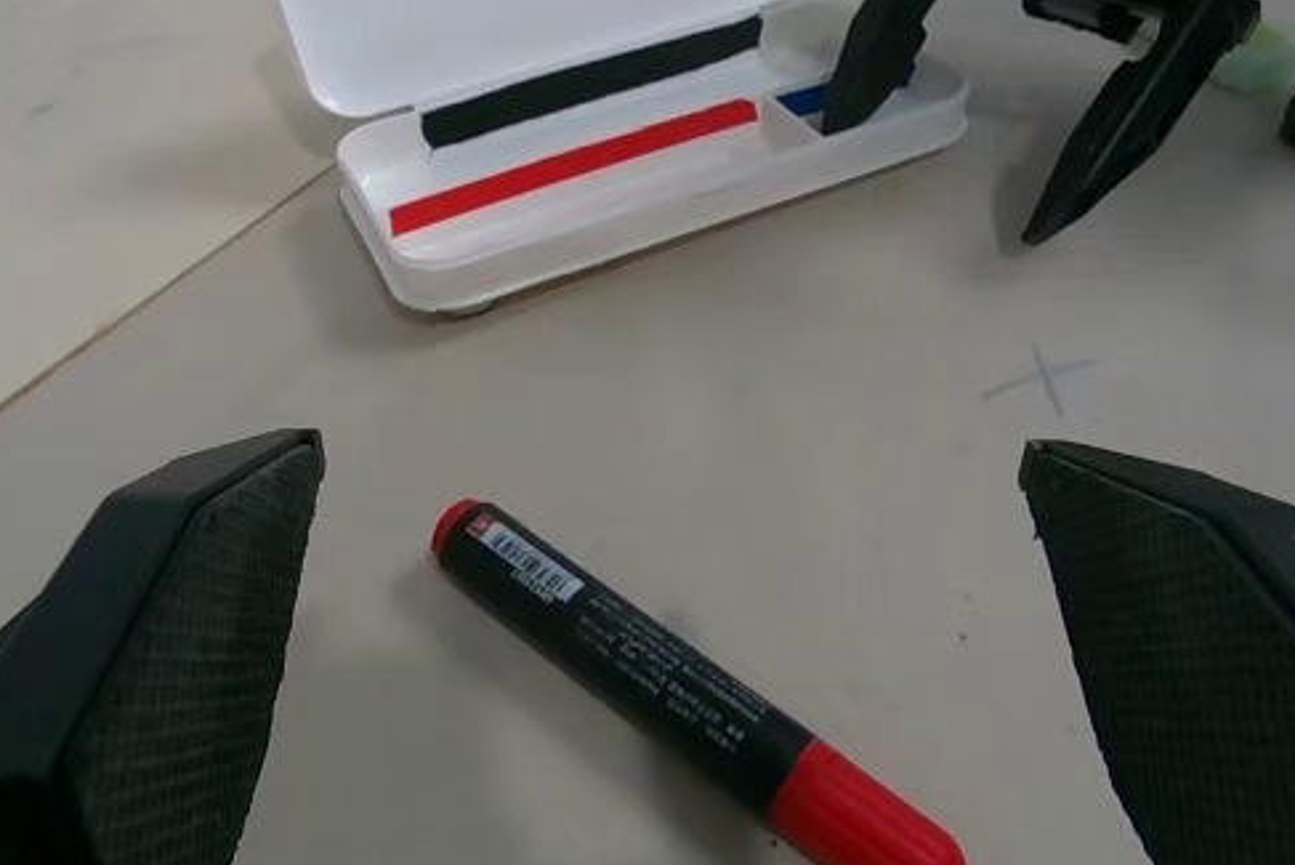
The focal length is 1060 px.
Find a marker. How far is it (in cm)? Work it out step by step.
Pixel: (815, 799)
Edges: (673, 746), (726, 673)
Size in the image = √((726 − 673)² + (746 − 673)²) = 90 px
Actual size ≈ 1.6 cm
Distance = focal length × actual size / size in the image = 1060 × 1.6 / 90 = 18.8 cm
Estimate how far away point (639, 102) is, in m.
0.36
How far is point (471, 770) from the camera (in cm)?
20.5
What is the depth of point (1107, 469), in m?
0.09
